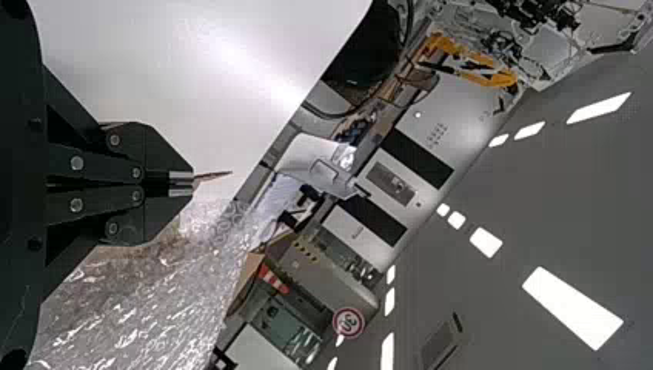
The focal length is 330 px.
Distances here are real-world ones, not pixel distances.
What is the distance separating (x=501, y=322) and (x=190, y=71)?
376.9 cm

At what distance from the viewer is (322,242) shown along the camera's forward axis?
10920 mm

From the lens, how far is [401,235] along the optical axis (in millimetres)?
10393

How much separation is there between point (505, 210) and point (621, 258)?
110.67 inches

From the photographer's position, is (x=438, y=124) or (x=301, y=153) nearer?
(x=301, y=153)

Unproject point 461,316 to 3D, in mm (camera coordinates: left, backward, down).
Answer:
(-1648, -4067, 1634)

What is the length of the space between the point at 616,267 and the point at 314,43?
305.3 cm

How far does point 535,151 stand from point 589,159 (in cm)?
199.2

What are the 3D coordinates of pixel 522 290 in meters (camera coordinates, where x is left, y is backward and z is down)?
(-1.959, -3.307, 1.070)

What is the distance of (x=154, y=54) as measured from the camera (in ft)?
0.939

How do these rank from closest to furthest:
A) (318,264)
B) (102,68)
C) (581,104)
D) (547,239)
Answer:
1. (102,68)
2. (547,239)
3. (581,104)
4. (318,264)

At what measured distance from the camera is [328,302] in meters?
8.219

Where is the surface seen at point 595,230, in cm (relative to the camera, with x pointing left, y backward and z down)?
(-241.9, -297.5, 42.2)

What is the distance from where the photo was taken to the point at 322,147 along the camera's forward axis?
139.2 cm

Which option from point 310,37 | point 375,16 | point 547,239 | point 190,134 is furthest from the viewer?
point 547,239

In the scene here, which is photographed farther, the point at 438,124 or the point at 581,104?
the point at 438,124

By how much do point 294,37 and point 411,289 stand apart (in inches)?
276.89

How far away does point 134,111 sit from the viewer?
0.997 ft

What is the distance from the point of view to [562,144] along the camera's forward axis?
4.994 metres

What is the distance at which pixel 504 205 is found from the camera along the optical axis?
5.448 meters

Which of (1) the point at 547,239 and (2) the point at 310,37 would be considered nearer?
(2) the point at 310,37

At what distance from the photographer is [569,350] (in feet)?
7.562

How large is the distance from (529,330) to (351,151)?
2.286 metres
